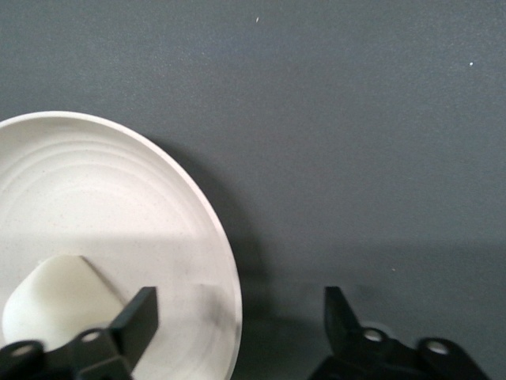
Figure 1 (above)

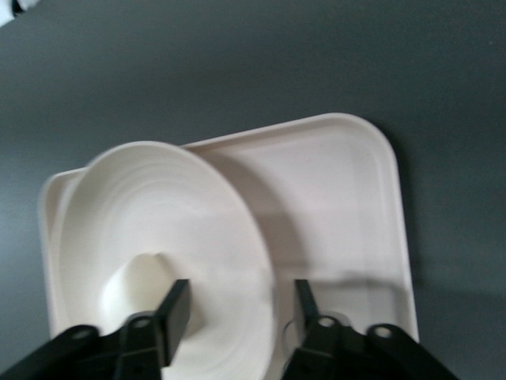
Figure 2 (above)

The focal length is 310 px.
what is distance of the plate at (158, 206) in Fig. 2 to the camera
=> The distance between the lens and the plate at (158, 206) in Fig. 2 is 9.1 in.
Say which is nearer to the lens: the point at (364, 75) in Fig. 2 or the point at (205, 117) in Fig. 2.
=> Between the point at (364, 75) in Fig. 2 and the point at (205, 117) in Fig. 2, the one that comes first in depth is the point at (364, 75) in Fig. 2.
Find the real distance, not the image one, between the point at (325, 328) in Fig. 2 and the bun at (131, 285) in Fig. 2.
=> The straight-line distance between the point at (325, 328) in Fig. 2 and the bun at (131, 285) in Fig. 2 is 5.6 in.
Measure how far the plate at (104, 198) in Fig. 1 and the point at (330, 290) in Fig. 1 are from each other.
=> The plate at (104, 198) in Fig. 1 and the point at (330, 290) in Fig. 1 are 5.4 in apart.
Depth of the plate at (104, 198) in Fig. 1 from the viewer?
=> The camera sees the plate at (104, 198) in Fig. 1 at a depth of 7.1 in.
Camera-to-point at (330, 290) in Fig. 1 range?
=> Measured from the camera, the point at (330, 290) in Fig. 1 is 5.6 in away.
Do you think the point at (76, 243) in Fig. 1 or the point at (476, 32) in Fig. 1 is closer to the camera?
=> Between the point at (76, 243) in Fig. 1 and the point at (476, 32) in Fig. 1, the one more in the foreground is the point at (476, 32) in Fig. 1.
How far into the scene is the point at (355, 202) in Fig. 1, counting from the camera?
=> The point at (355, 202) in Fig. 1 sits 6.5 in from the camera.
